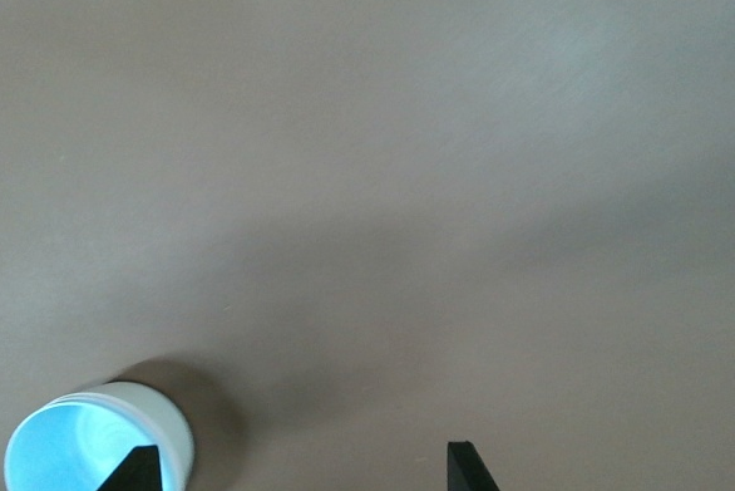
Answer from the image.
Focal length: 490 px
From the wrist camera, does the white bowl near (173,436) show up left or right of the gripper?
left

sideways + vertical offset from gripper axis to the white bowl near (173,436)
left by 0.097 meters / down by 0.067 meters

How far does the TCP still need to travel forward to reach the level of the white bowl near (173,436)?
0.154 meters

